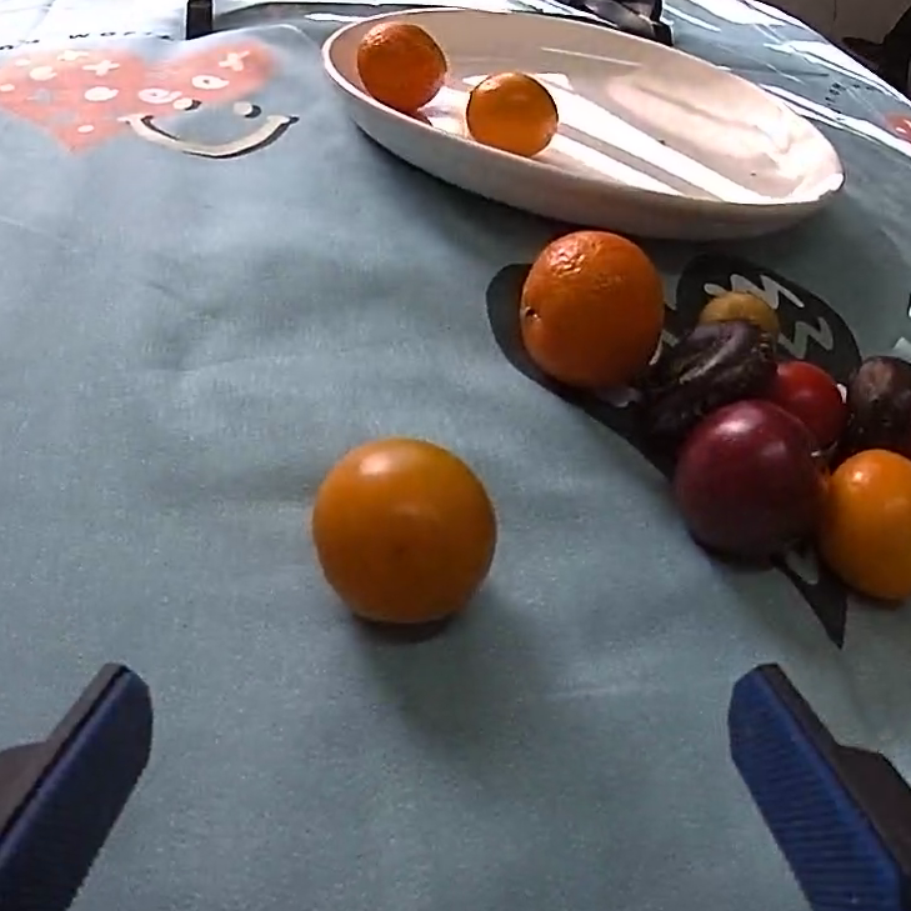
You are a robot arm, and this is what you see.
| the lone orange measured width (cm) | 4 |
| depth order the lone orange vs the desk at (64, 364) - farther | desk |
